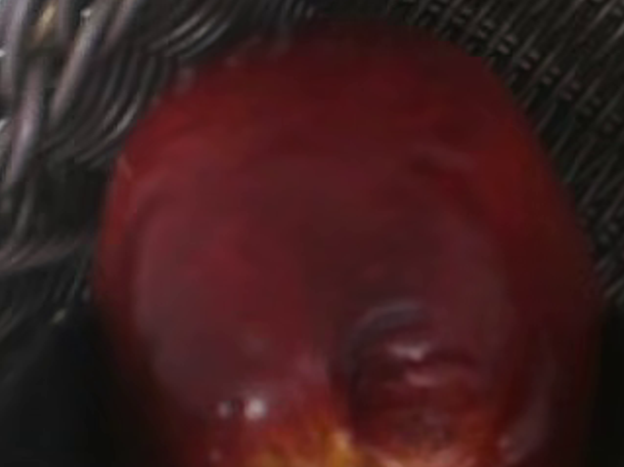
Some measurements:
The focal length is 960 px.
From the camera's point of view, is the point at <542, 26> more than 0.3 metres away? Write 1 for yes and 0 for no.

0

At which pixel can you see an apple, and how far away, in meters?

<345, 288>, 0.10 metres

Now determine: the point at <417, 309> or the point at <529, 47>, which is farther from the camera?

The point at <529, 47>.

